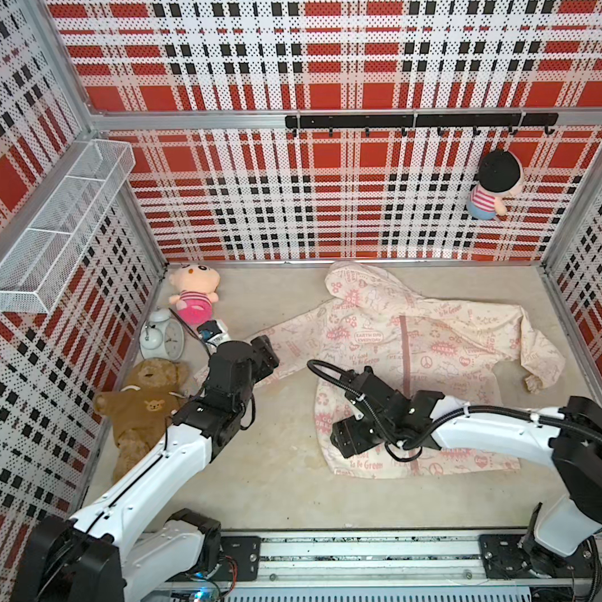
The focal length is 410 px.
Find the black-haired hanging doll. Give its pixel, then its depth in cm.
(501, 170), 93.9 cm
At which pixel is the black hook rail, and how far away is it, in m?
(514, 121), 0.899 m
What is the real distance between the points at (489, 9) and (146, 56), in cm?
67.7
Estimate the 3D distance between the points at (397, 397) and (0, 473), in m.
0.673
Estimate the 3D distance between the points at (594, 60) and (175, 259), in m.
1.176
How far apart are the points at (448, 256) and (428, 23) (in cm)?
64.6
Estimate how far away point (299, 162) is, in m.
1.028
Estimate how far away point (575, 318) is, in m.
1.160
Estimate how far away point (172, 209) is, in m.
1.126
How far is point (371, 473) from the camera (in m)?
0.846
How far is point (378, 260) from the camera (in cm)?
129.9
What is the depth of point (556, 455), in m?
0.450
